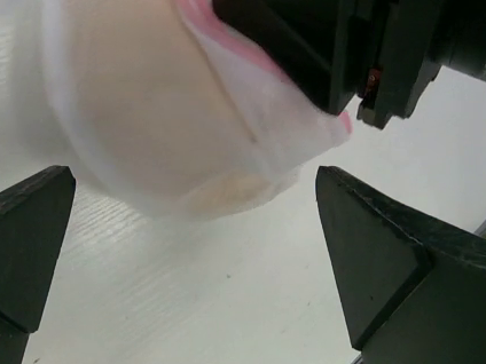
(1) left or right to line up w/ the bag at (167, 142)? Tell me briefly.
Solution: From what I can see, left.
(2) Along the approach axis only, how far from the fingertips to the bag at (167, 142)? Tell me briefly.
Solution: 7.5 cm from the fingertips.
